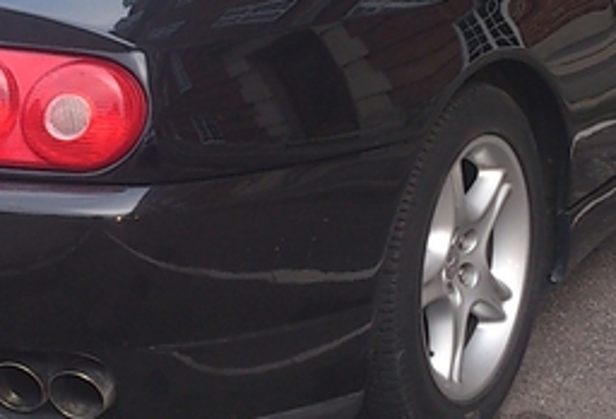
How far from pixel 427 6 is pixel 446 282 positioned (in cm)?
57

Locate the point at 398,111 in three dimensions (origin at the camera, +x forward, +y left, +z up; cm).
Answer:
(324, -16, 18)

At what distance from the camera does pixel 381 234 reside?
3.25 metres

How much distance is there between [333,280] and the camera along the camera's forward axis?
3166mm

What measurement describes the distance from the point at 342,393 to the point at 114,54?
0.83 metres

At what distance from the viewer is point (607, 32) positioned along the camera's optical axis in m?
4.02

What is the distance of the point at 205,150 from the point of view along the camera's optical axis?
2904 millimetres

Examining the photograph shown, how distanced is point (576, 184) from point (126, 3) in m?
1.46

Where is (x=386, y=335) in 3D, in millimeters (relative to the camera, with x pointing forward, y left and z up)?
(3333, -144, -234)

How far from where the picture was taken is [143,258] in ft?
9.34

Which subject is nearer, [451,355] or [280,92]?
[280,92]

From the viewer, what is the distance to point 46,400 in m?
2.97

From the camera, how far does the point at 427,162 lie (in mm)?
3343

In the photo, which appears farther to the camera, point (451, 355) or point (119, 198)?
point (451, 355)

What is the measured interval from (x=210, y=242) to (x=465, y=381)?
96 cm

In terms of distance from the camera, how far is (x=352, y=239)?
3.18 m

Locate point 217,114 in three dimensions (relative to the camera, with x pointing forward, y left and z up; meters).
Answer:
(2.92, 0.15, 0.16)

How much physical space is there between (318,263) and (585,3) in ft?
3.74

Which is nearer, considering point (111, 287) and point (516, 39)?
point (111, 287)

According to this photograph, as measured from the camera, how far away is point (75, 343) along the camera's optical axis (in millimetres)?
2890

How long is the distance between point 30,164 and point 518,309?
1.40 m
